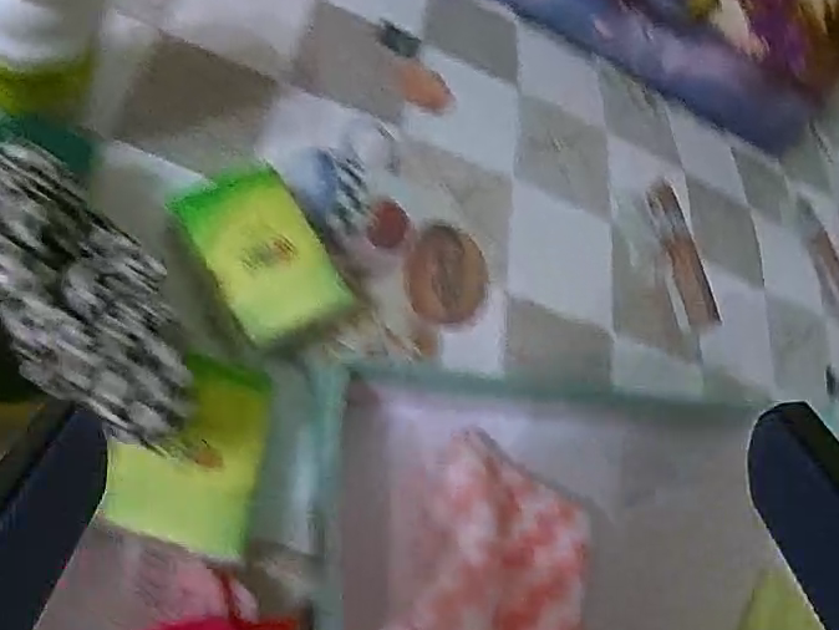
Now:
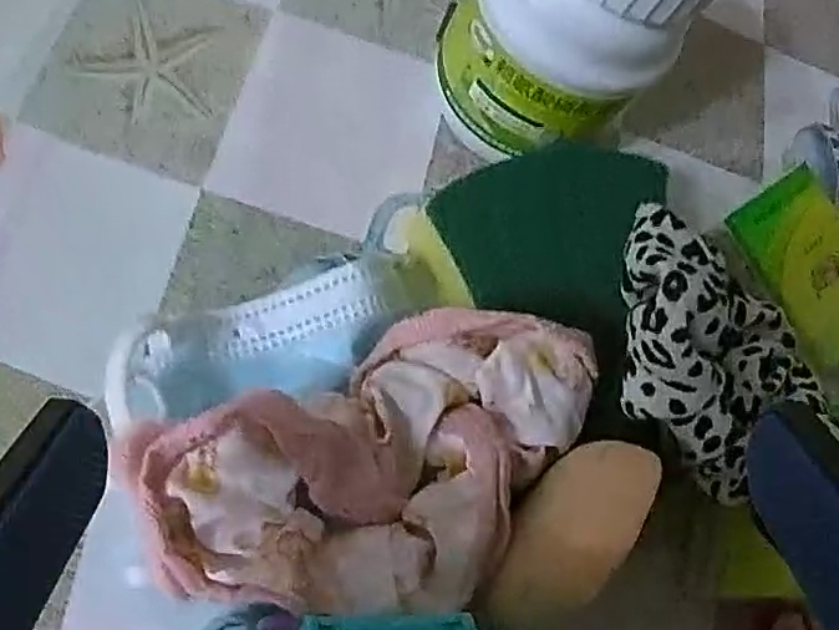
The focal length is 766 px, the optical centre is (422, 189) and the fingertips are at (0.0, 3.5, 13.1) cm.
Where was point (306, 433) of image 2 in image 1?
out of view
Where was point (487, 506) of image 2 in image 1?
out of view
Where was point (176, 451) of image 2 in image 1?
out of view
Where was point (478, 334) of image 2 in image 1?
out of view
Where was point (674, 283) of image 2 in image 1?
[2, 187]
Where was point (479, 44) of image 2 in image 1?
out of view
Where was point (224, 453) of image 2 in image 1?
out of view
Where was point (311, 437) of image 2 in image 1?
out of view
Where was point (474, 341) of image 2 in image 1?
out of view
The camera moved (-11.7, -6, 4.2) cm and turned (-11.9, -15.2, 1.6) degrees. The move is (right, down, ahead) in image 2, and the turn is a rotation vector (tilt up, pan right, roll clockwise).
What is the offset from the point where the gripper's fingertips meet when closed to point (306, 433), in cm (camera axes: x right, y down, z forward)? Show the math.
In image 1: out of view, so can't triangulate
Estimated depth ≈ 14.2 cm
Right of the camera ≈ -2.2 cm
Down from the camera ≈ 4.7 cm
From the fingertips = (right, down, depth) - fingertips = (-2.2, 4.7, 14.2) - (0.0, 3.5, 13.1) = (-2.2, 1.2, 1.1) cm
Between the fingers? maybe
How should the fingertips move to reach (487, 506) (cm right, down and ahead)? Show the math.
In image 1: out of view, so can't triangulate
Estimated depth ≈ 14.3 cm
Right of the camera ≈ 1.3 cm
Down from the camera ≈ 6.3 cm
From the fingertips = (right, down, depth) - fingertips = (1.3, 6.3, 14.3) - (0.0, 3.5, 13.1) = (1.3, 2.8, 1.2) cm
Between the fingers? no
